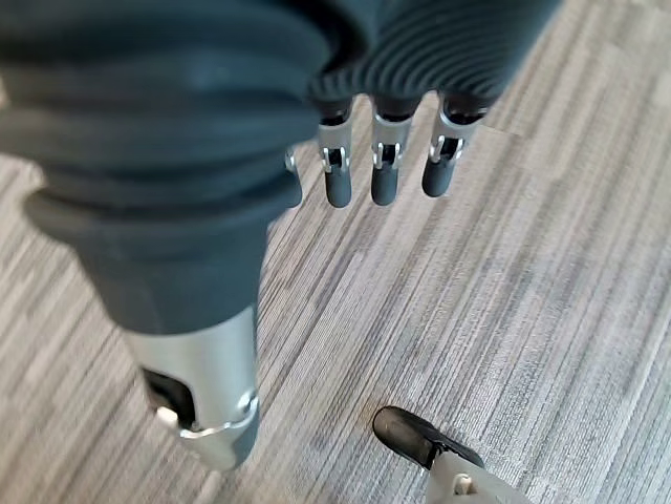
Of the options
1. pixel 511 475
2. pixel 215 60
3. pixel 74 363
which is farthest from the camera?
pixel 74 363

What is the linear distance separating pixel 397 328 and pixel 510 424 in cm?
23.2

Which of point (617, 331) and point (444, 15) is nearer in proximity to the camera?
point (444, 15)

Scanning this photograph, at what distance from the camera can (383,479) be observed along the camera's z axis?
1.830 feet

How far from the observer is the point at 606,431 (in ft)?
1.713

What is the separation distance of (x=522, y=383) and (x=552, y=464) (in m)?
0.124

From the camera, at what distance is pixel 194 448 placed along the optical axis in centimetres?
7.8

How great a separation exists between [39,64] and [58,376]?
2.975 ft

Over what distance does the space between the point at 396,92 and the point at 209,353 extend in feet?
0.198

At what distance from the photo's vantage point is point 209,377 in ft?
0.209

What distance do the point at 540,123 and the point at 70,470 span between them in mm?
1162

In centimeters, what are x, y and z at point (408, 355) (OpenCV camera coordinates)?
(16.0, 15.7, 59.9)

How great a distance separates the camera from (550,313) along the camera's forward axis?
0.577 m

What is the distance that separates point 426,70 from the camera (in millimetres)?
59

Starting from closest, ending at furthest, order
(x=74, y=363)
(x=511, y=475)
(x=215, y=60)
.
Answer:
1. (x=215, y=60)
2. (x=511, y=475)
3. (x=74, y=363)

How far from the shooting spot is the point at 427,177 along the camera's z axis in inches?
7.57

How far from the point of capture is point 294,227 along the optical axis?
2.325 ft

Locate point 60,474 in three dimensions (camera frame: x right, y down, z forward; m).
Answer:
(-0.517, 0.409, 0.658)

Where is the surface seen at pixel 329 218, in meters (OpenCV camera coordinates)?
(0.021, -0.105, 0.697)

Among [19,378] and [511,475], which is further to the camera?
[19,378]

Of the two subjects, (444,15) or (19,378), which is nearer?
(444,15)

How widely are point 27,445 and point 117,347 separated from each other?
272 mm

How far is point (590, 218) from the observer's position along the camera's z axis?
602mm
